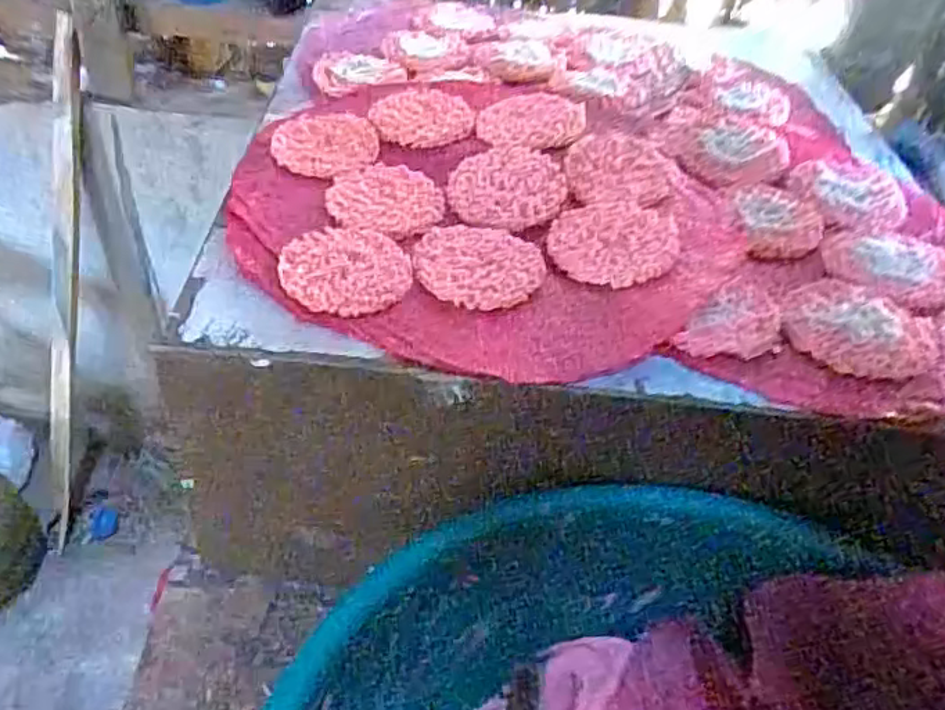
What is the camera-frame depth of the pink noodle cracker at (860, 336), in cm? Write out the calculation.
Opposite edges: (785, 296), (934, 365)
Physical size across the view ≈ 9.7 cm
Apparent size = √((934 − 785)² + (365 − 296)²) = 164 px
Focal length ≈ 770 px
Distance = focal length × physical size / apparent size = 770 × 9.7 / 164 = 45.5 cm
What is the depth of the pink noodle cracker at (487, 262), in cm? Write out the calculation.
Opposite edges: (412, 261), (545, 278)
Physical size across the view ≈ 8.5 cm
Apparent size = √((545 − 412)² + (278 − 261)²) = 134 px
Distance = focal length × physical size / apparent size = 770 × 8.5 / 134 = 48.8 cm
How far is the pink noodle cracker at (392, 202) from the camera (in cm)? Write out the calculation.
Opposite edges: (326, 188), (443, 218)
Physical size across the view ≈ 8.4 cm
Apparent size = √((443 − 326)² + (218 − 188)²) = 121 px
Distance = focal length × physical size / apparent size = 770 × 8.4 / 121 = 53.5 cm
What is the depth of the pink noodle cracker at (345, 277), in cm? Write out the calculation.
Opposite edges: (276, 268), (413, 277)
Physical size across the view ≈ 8.5 cm
Apparent size = √((413 − 276)² + (277 − 268)²) = 137 px
Distance = focal length × physical size / apparent size = 770 × 8.5 / 137 = 47.8 cm
